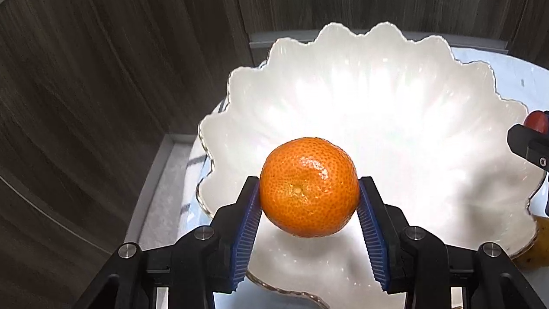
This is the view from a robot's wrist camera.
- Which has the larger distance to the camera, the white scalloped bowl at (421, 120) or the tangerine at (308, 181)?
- the white scalloped bowl
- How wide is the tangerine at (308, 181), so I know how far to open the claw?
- approx. 4.1 centimeters
